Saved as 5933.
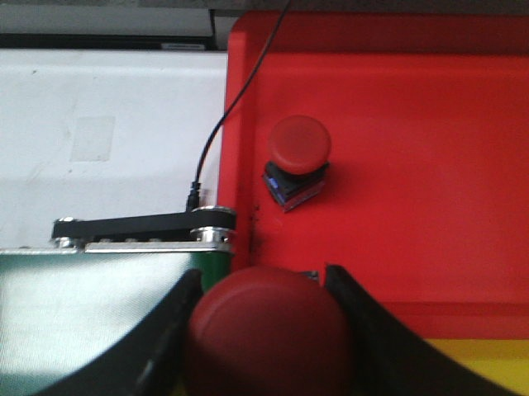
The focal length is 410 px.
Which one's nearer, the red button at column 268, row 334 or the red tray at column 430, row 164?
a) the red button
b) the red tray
a
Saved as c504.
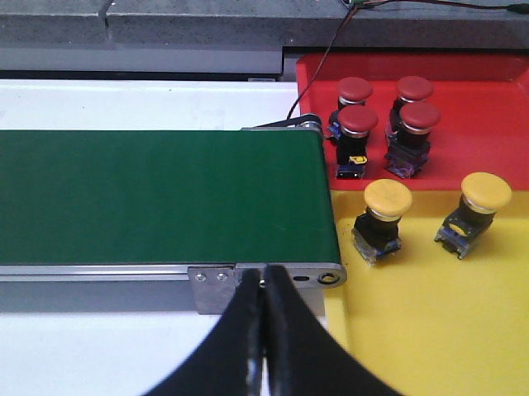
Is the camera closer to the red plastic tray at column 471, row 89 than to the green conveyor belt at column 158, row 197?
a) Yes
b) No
b
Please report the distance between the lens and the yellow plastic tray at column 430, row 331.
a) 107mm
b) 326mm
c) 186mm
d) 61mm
b
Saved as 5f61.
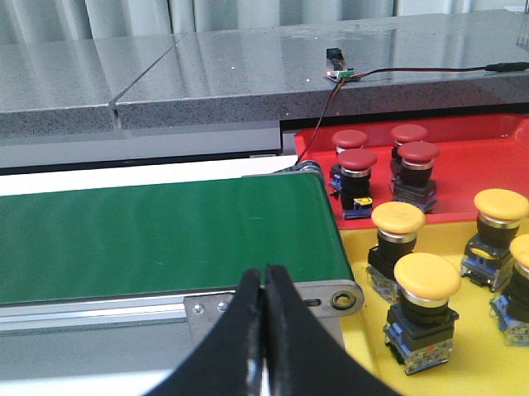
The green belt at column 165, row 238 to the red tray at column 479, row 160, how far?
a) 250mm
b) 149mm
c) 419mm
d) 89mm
c
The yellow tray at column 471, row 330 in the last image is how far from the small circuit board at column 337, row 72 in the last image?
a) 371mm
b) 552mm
a
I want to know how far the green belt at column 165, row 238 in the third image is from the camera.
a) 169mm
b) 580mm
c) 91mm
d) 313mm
d
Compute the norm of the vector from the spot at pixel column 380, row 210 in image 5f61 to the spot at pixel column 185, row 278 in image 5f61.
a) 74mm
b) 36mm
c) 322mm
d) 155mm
d
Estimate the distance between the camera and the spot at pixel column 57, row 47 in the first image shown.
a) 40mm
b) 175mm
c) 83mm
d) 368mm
d
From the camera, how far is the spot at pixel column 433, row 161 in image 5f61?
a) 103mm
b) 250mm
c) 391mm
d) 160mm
c
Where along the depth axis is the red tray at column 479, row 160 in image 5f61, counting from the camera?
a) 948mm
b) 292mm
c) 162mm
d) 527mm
d
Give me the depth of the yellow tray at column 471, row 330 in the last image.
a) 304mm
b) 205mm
a
